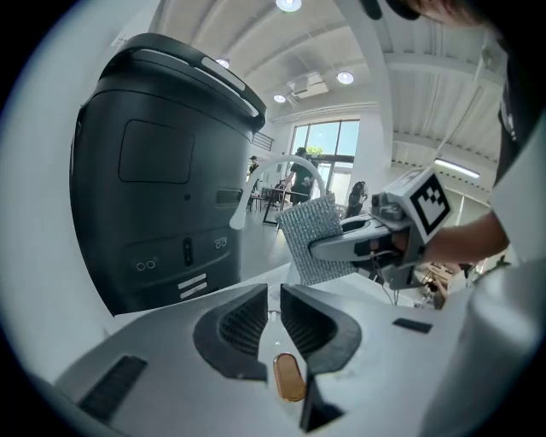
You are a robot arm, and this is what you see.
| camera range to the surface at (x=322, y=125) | 5.26 metres. |
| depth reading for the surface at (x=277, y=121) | 6.39 metres. |
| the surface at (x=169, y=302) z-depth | 0.28 metres. |
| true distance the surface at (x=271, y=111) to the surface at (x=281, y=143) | 1.91 metres. |
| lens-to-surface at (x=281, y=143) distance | 6.72 metres. |
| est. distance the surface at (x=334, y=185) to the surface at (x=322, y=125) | 3.23 metres. |
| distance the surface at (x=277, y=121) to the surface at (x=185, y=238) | 8.31 metres. |
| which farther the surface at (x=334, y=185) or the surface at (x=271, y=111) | The surface at (x=271, y=111). |
